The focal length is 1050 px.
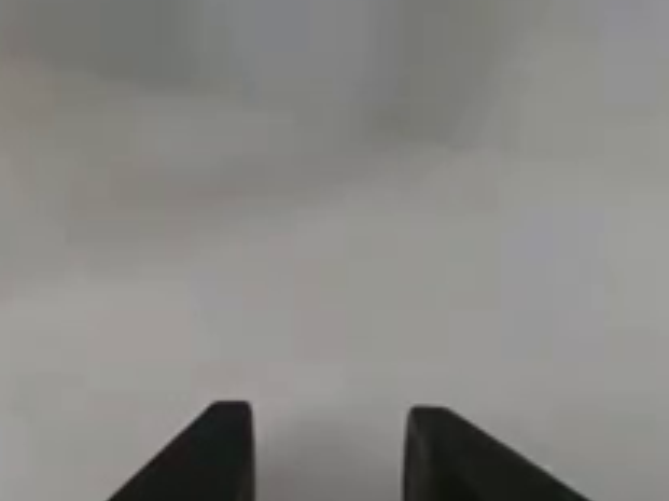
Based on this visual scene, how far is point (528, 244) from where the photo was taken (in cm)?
15.7

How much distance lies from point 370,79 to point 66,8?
41 millimetres

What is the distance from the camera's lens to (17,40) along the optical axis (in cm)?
13.9

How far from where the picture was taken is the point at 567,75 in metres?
0.140

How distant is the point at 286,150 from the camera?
15.0 cm

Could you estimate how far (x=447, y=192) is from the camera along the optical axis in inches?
6.04

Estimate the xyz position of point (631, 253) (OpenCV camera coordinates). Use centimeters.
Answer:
(4.3, 0.1, 15.6)

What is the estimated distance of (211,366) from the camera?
185mm

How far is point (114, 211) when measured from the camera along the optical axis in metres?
0.160

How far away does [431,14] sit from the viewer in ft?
0.443

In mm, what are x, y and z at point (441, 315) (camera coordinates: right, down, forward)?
(17, 10, 169)

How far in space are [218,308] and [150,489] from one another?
0.308ft

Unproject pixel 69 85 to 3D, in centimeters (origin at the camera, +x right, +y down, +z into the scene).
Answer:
(-3.7, -2.3, 14.4)

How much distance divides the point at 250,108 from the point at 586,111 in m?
0.045

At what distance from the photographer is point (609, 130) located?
14.4 cm
